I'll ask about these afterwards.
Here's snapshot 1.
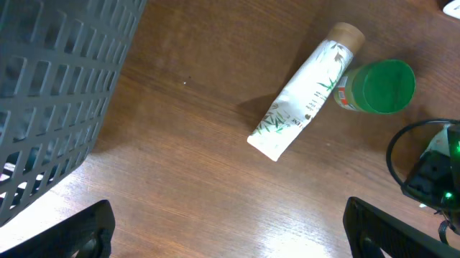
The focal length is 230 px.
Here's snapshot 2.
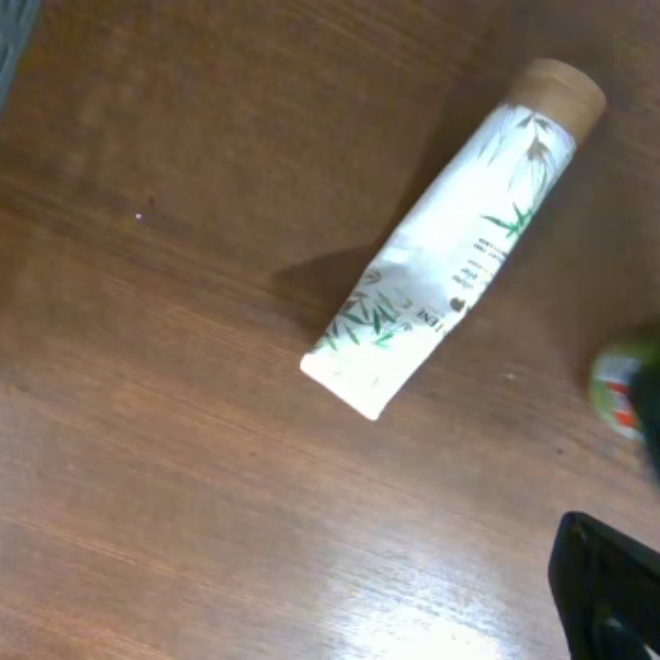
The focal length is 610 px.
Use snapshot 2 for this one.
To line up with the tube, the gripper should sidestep right.
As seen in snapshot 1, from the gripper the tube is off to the right.
